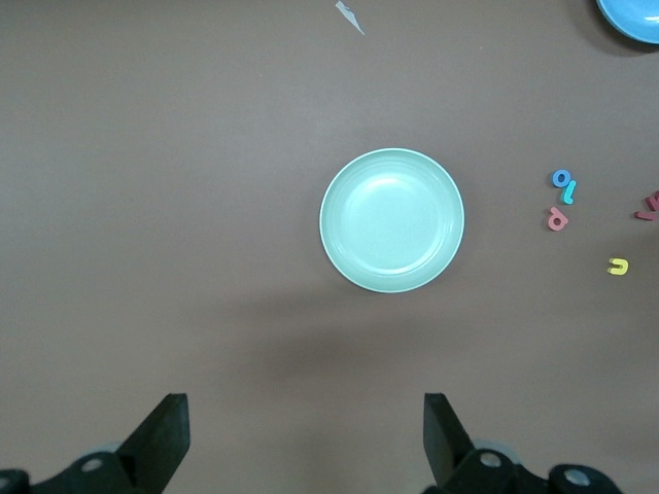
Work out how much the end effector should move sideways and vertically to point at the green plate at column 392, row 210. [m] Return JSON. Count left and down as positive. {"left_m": -0.094, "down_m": -0.085}
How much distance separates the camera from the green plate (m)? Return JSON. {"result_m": 0.559}
